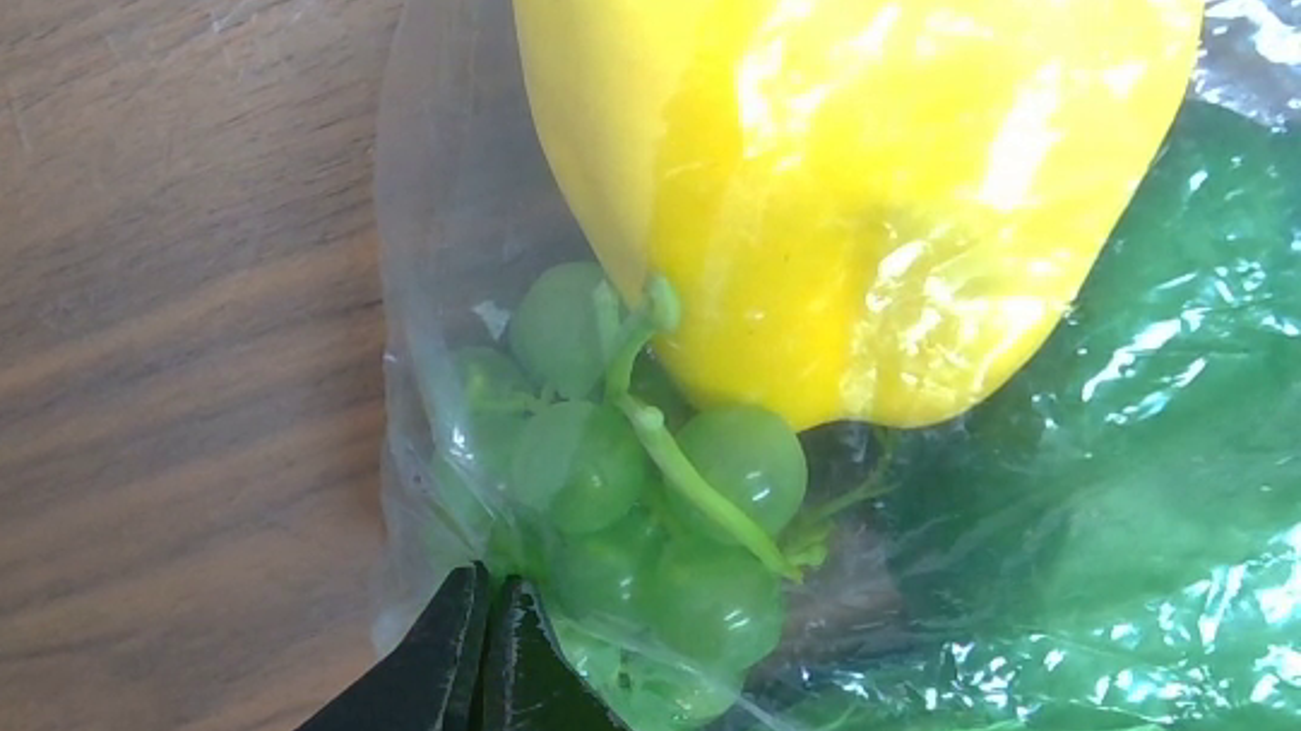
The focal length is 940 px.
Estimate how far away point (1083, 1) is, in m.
0.102
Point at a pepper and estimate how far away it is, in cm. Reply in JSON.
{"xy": [850, 94], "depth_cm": 10.1}
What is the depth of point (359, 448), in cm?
17.9
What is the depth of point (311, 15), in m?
0.151
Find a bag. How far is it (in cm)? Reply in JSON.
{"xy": [838, 203], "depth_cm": 10.8}
